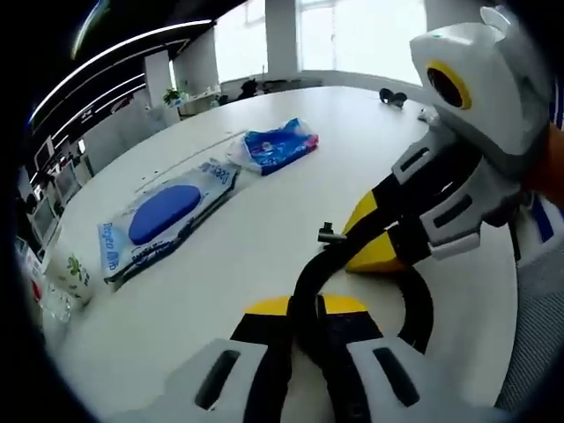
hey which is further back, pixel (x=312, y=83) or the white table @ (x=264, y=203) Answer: Pixel (x=312, y=83)
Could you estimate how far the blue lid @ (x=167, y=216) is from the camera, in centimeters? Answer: 17.6 cm
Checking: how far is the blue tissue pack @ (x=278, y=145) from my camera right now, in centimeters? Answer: 28.4 cm
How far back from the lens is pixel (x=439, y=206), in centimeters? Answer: 8.3 cm
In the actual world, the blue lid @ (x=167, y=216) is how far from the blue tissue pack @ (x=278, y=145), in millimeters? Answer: 195 mm
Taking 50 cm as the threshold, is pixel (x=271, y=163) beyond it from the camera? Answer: No
